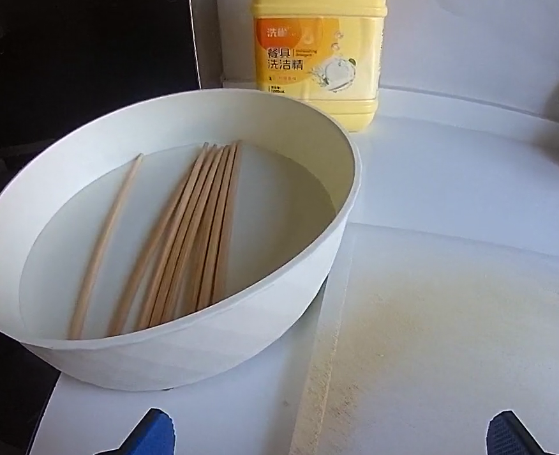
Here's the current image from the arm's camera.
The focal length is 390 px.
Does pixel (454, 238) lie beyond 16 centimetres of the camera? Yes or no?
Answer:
yes
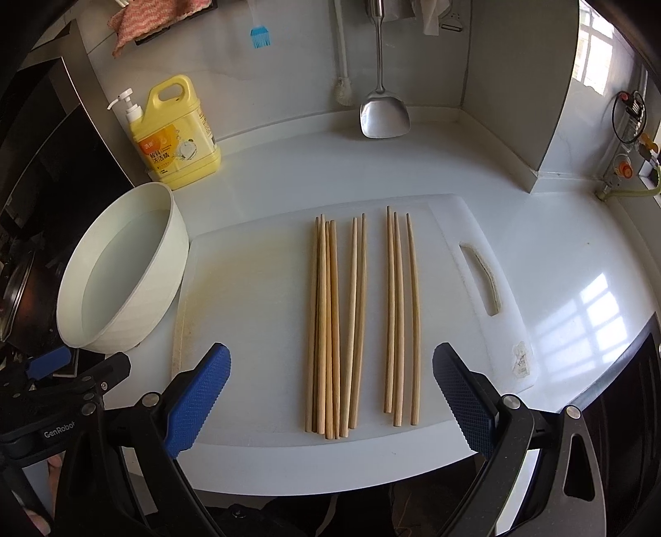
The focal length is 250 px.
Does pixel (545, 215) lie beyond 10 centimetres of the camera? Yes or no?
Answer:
yes
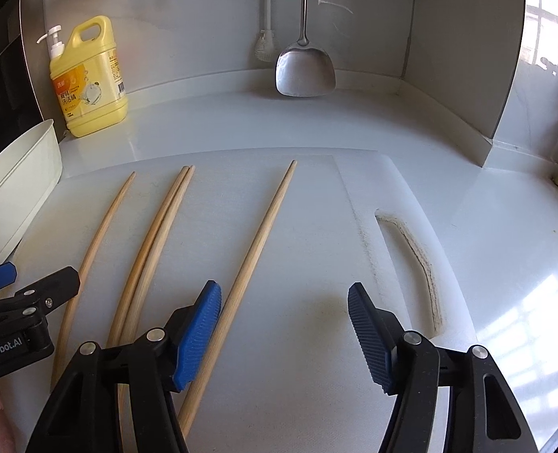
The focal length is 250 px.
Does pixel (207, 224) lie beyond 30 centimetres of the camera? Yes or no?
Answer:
no
